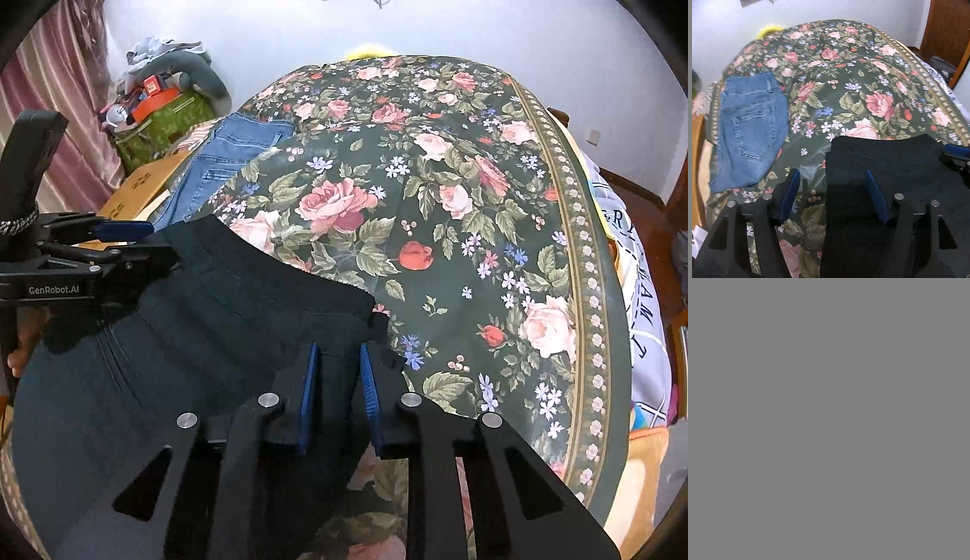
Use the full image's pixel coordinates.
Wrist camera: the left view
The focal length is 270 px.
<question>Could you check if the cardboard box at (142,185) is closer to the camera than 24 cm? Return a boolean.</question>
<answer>false</answer>
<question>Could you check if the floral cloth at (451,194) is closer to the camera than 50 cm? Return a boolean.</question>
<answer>true</answer>
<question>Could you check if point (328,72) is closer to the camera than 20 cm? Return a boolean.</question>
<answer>false</answer>
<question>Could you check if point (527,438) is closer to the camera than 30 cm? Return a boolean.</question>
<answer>true</answer>
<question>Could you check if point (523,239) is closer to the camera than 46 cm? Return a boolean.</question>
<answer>true</answer>
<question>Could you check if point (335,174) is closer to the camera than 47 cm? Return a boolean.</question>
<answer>true</answer>
